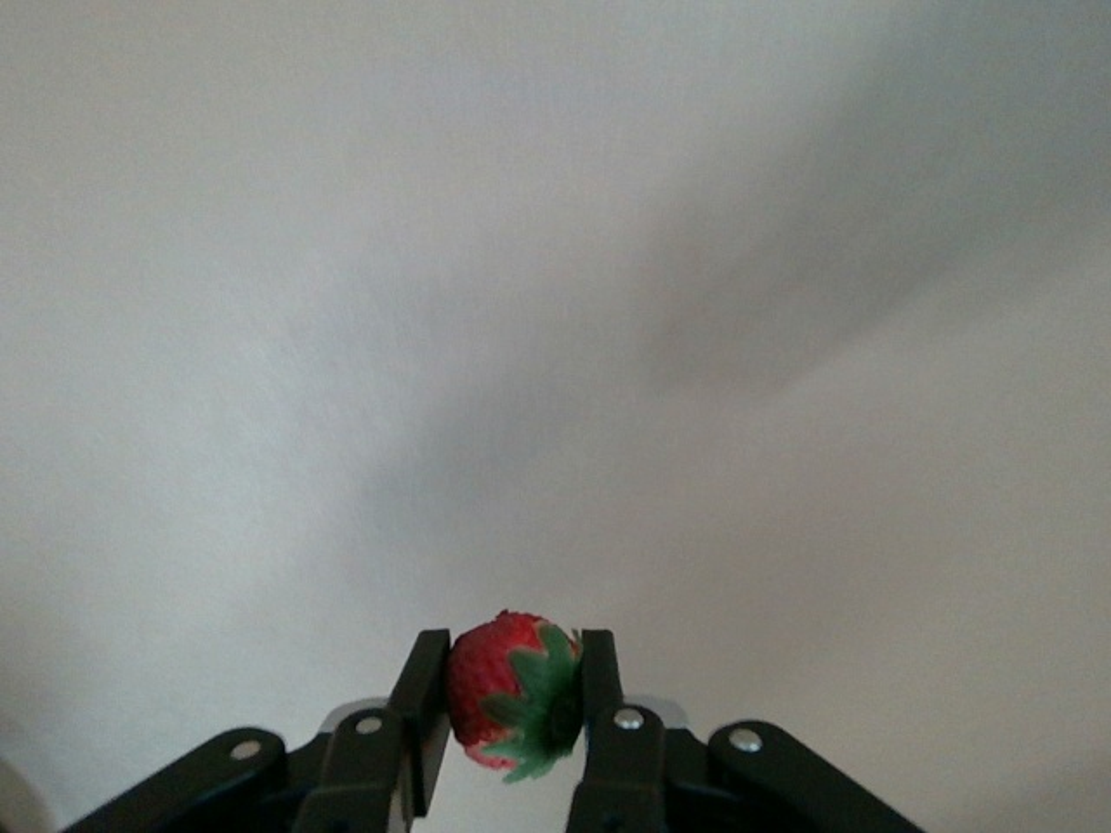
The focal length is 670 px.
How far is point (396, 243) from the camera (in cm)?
23.7
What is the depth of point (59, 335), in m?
0.268
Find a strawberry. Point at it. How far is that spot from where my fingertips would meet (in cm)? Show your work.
Where the fingertips would meet: pixel (515, 663), depth ~ 16.4 cm
Strawberry: pixel (514, 703), depth ~ 13.0 cm
Forward = object depth - fingertip depth = 13.0 - 16.4 = -3.4 cm
Right of the fingertips ~ 0.2 cm
Down from the fingertips ~ -0.4 cm
Distance = sqrt(forward**2 + right**2 + down**2) = sqrt((-3.4)**2 + 0.2**2 + (-0.4)**2) = 3.4 cm
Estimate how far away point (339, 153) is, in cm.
22.6
